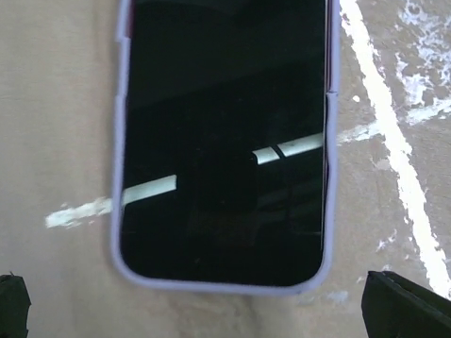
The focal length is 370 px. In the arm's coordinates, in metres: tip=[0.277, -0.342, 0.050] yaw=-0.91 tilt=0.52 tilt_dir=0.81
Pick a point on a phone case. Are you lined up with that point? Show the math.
Phone case: at (125, 18)
Spot straight below the gripper: (203, 270)
Gap right in the picture ≈ -0.029 m
Gap up in the picture ≈ 0.095 m
Picture right, in the arm's axes = (cos(yaw), sin(yaw)) = (cos(-0.91), sin(-0.91)) = (0.614, -0.790)
Picture up, in the arm's axes = (-sin(yaw), cos(yaw)) = (0.790, 0.614)
Move = gap right × picture right + gap up × picture up = -0.029 × (0.614, -0.790) + 0.095 × (0.790, 0.614) = (0.057, 0.081) m
Target = tip + move = (0.277, -0.342) + (0.057, 0.081) = (0.334, -0.261) m
Length of the move = √(0.057² + 0.081²) = 0.099 m
Lined up (within 0.02 m)? 0.099 ≥ 0.02, so no
